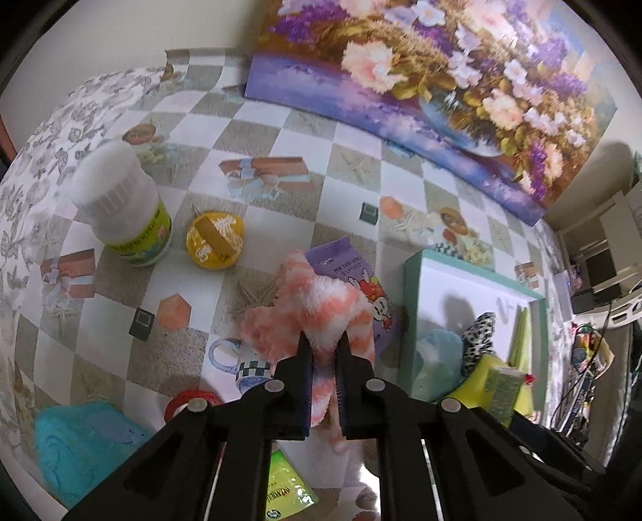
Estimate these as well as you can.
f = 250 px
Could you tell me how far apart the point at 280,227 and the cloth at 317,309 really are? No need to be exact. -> Around 0.13 m, point to point.
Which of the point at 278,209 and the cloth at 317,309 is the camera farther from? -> It's the point at 278,209.
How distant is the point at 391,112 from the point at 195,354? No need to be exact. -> Just about 0.36 m.
